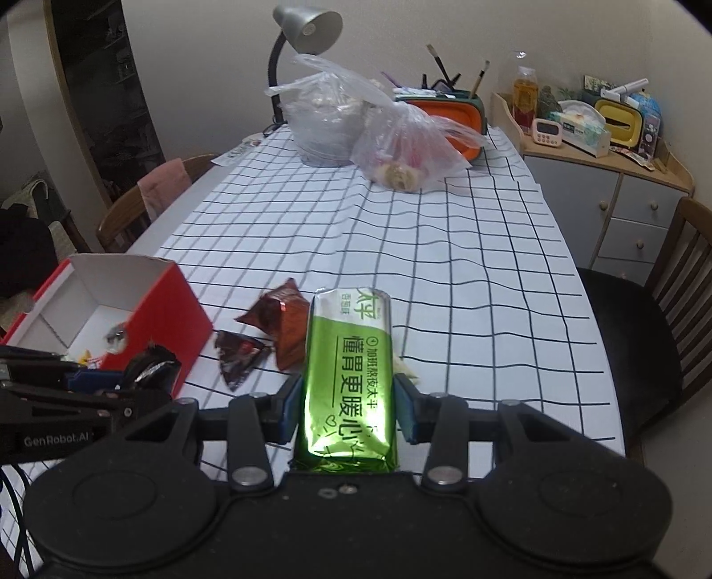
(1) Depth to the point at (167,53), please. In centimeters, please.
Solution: 82 cm.
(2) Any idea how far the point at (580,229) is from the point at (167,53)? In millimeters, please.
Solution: Around 1492 mm.
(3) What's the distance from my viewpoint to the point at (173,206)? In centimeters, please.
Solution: 67 cm from the camera.
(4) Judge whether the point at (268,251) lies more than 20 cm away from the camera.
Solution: Yes.
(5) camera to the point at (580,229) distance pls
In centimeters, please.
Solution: Around 73 cm.
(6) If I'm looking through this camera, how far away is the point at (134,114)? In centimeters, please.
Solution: 241 cm, roughly.
